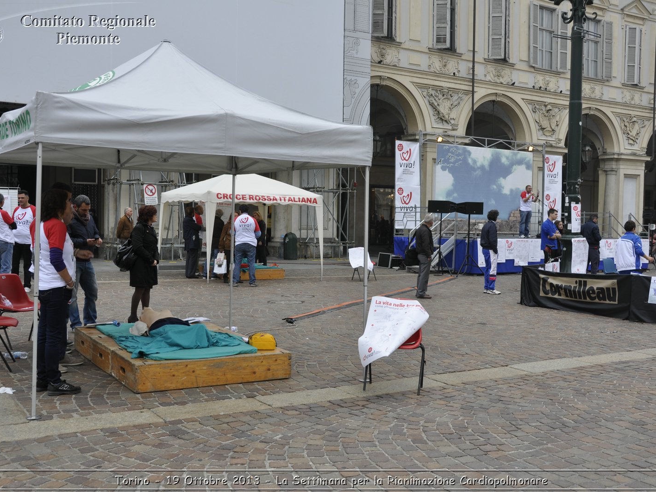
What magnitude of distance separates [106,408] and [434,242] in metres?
16.7

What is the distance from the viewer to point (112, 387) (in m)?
6.29

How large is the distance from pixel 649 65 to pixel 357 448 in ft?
109

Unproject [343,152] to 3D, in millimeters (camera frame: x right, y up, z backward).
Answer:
(172, 1025, -7140)

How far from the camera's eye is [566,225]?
540 inches

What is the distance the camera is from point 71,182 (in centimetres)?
2177

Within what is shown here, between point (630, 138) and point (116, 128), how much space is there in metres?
31.0

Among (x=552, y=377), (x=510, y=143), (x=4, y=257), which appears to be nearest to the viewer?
(x=552, y=377)

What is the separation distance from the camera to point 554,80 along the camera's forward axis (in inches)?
1141

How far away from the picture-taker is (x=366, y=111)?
946 inches

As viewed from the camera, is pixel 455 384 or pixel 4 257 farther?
pixel 4 257

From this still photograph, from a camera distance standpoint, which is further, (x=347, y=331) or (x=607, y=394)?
(x=347, y=331)

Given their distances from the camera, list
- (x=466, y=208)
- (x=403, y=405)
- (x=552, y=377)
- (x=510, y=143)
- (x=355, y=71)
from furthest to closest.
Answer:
(x=510, y=143)
(x=355, y=71)
(x=466, y=208)
(x=552, y=377)
(x=403, y=405)

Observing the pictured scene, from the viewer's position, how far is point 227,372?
21.1ft

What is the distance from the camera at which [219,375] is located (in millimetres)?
6385

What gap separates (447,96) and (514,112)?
151 inches

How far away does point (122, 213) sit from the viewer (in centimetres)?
2074

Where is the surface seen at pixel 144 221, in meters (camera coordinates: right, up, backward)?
(-2.39, 0.31, -8.55)

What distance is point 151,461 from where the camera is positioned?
4.47m

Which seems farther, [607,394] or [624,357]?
[624,357]

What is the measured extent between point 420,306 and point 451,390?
0.91m

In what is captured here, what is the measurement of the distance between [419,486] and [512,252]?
17185 mm

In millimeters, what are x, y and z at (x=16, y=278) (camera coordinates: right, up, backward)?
(-3639, -379, -7682)
